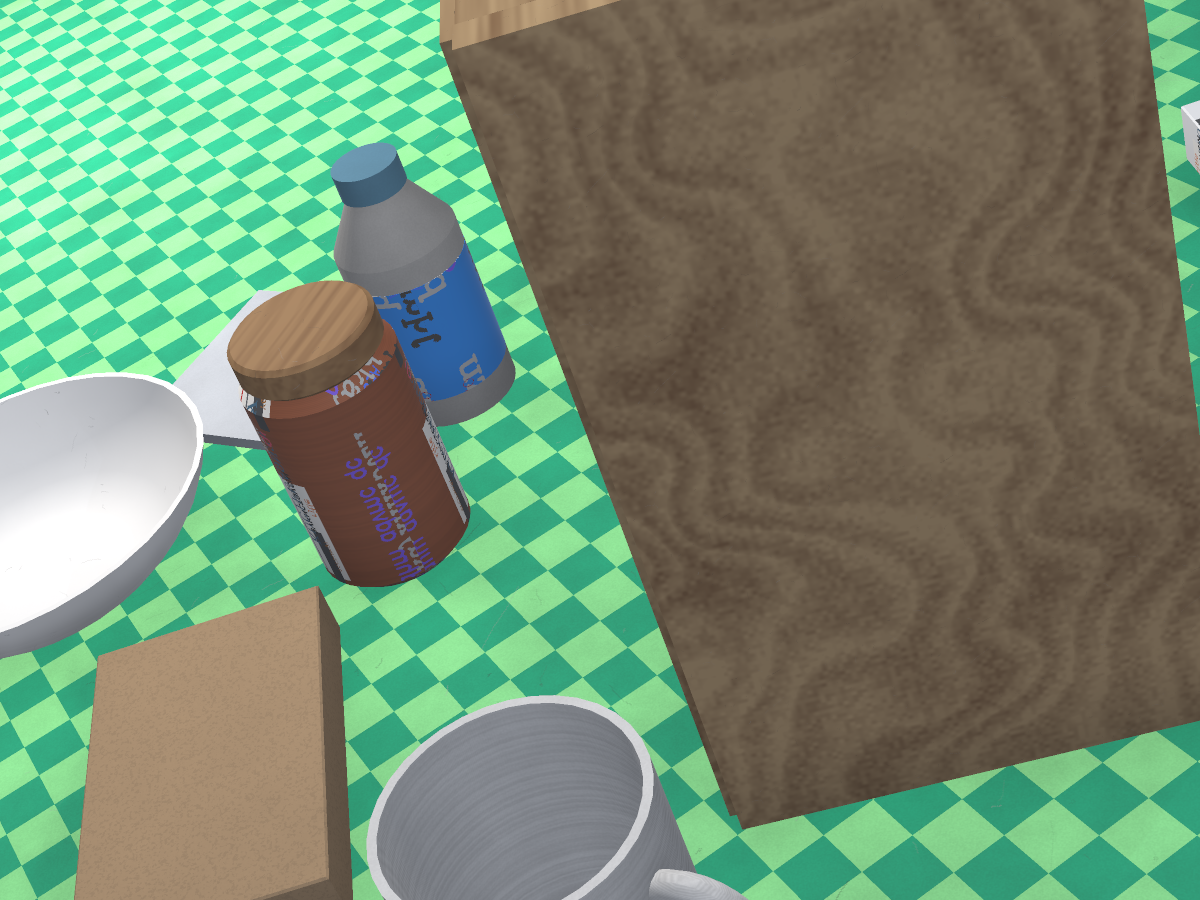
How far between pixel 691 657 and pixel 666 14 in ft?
0.711

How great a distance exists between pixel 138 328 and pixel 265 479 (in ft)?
0.605

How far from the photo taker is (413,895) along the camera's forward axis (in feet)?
1.872

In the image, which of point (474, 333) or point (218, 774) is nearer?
point (218, 774)

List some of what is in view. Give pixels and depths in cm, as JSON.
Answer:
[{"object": "jar", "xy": [349, 433], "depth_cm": 75.9}]

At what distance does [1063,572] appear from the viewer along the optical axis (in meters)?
0.599

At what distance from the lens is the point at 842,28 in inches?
19.04

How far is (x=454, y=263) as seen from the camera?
0.852 m

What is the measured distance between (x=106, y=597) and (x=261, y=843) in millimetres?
169

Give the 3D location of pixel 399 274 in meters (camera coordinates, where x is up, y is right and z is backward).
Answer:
(0.075, -0.086, -0.840)

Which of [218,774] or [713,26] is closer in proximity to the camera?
[713,26]

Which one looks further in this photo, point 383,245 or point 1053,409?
point 383,245

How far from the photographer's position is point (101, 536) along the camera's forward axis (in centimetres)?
89.5

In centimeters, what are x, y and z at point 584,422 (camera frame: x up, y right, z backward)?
(0.8, -0.4, -56.2)

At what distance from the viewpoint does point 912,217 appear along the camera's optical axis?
51.8 cm

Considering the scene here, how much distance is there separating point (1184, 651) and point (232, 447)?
476 mm

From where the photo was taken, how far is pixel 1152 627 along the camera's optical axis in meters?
0.615

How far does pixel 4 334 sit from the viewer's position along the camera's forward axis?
107.7 centimetres
